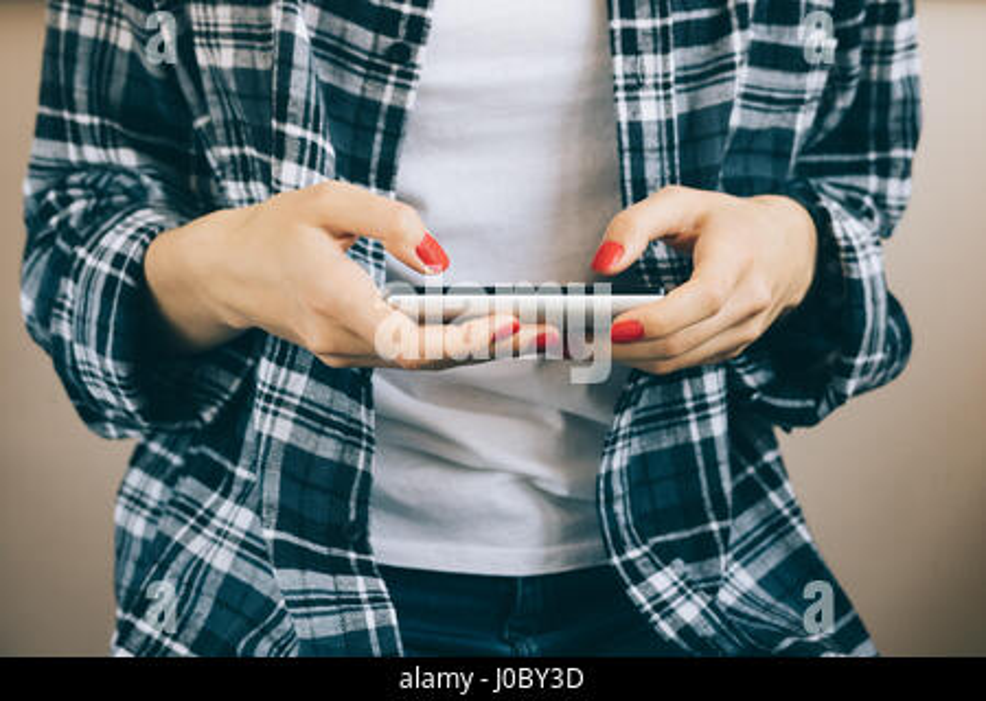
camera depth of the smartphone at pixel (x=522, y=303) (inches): 19.8
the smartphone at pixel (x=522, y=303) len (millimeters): 132
